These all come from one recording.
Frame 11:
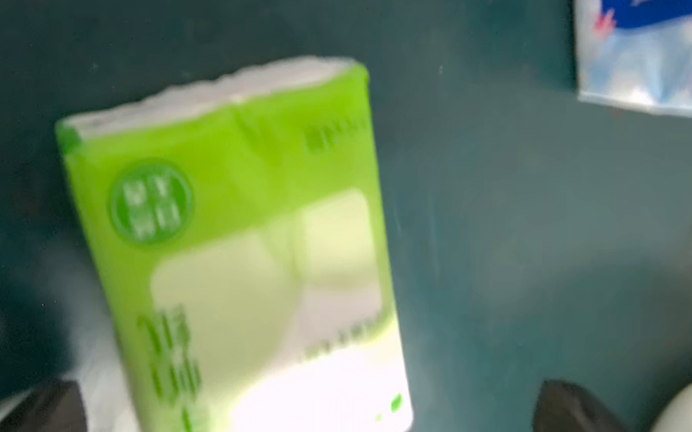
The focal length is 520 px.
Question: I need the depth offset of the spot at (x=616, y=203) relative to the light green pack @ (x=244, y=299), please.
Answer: 98 mm

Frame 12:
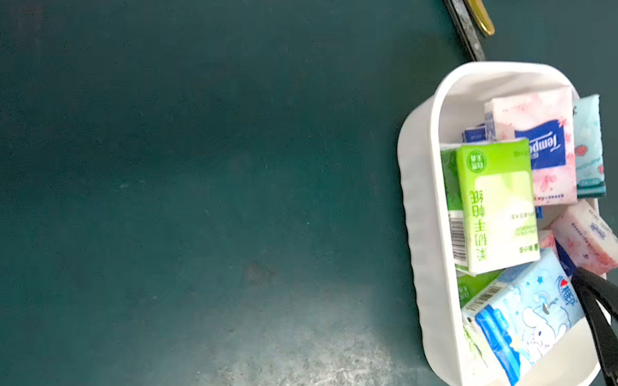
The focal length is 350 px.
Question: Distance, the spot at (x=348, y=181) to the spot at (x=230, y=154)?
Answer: 86 mm

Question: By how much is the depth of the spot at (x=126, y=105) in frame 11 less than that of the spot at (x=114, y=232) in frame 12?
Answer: 122 mm

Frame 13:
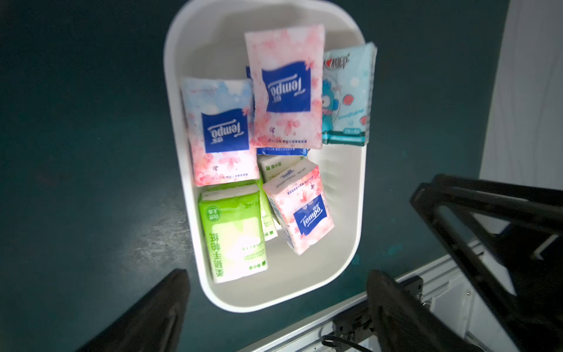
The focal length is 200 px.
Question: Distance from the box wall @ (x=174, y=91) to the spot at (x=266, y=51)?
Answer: 64 mm

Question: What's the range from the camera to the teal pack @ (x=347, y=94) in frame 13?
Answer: 150 mm

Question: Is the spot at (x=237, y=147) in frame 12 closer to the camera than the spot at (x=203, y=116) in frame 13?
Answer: no

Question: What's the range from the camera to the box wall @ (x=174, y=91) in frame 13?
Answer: 127 mm

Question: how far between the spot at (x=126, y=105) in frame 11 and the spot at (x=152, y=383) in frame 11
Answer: 47 mm

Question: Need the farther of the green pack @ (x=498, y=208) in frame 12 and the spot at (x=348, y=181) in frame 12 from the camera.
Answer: the spot at (x=348, y=181) in frame 12

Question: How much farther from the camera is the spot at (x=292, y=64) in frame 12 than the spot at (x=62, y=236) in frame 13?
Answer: 88 mm

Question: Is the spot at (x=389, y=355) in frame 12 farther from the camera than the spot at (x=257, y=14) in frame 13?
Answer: yes

